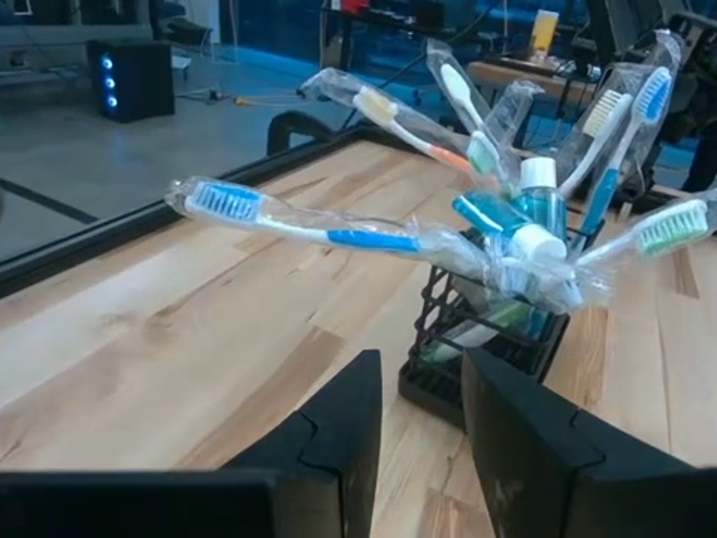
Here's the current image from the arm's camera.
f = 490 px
Input: Depth to the basket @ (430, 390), please.
A) 41.8 cm B) 29.7 cm
Output: B
Input: If I want the fingers aimed exactly at the basket, how do I shift them without going forward?
A) right by 1.9 cm, down by 11.3 cm B) right by 1.9 cm, up by 11.3 cm
Output: A
Input: Tell me the sideways distance I'd have to cover to line up with the white cap @ (537, 245).
A) right by 5.7 cm B) left by 5.7 cm
Output: A
